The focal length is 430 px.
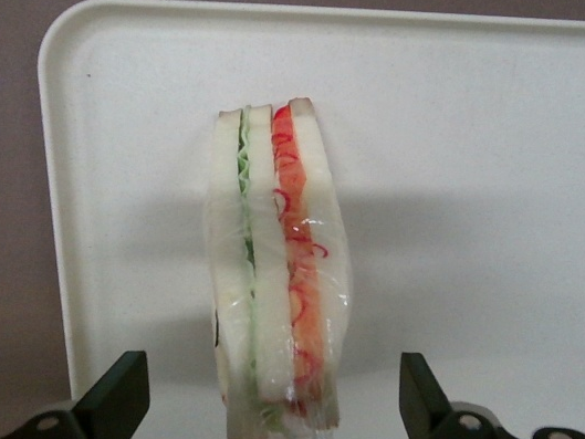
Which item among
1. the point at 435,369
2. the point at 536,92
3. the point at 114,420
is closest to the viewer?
the point at 114,420

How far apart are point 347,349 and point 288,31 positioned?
0.569 feet

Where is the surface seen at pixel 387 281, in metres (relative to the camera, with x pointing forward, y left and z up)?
(0.238, -0.053, -0.035)

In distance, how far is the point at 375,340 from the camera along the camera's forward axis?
244mm

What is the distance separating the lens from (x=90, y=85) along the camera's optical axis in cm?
20.7

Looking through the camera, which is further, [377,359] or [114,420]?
[377,359]

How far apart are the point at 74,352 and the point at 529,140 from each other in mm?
266

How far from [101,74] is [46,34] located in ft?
0.084

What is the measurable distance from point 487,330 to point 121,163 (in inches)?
8.81

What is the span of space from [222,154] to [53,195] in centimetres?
8.4

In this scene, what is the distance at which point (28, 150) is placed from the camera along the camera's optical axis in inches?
8.38

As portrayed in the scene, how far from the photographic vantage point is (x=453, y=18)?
20.9cm

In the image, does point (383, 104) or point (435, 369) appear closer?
point (383, 104)

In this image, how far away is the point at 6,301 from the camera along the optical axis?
0.740 ft

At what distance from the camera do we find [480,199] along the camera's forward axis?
0.766ft

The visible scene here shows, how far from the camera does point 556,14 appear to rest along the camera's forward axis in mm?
219

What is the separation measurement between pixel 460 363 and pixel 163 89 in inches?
8.87

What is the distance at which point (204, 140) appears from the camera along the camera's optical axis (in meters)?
0.216

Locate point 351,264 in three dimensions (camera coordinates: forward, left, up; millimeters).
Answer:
(235, -32, -25)

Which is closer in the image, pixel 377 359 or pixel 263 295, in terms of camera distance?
pixel 263 295

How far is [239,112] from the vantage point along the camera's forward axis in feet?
0.690

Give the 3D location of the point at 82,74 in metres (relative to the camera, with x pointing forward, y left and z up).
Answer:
(0.205, 0.099, 0.068)

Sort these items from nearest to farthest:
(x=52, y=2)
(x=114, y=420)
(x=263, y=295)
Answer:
(x=114, y=420)
(x=263, y=295)
(x=52, y=2)
